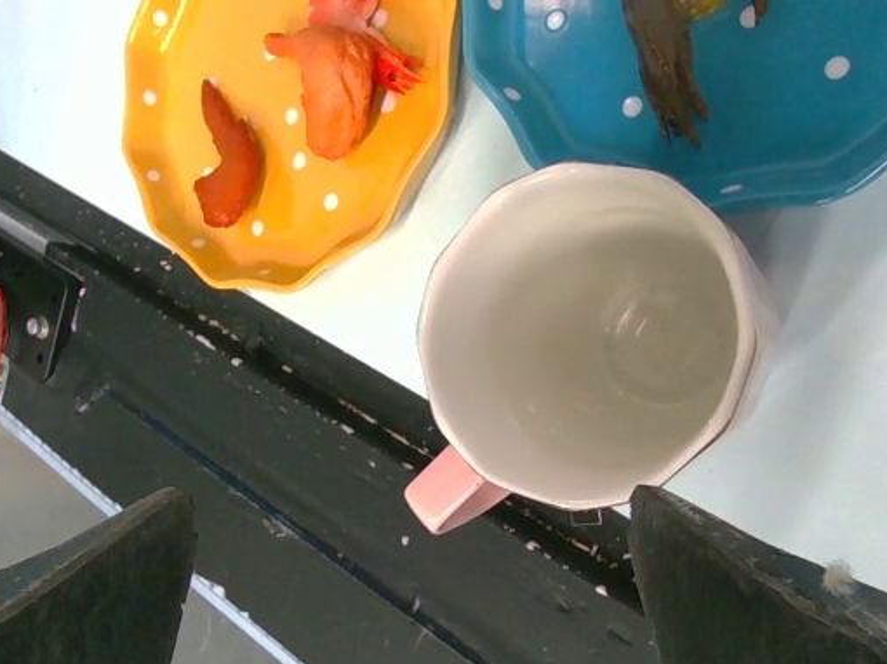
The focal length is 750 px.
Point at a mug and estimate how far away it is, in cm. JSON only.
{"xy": [599, 317], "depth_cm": 26.1}
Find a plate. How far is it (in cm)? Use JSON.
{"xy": [833, 86], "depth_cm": 23.3}
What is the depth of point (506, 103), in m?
0.276
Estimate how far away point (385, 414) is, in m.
0.354
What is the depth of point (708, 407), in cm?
25.1
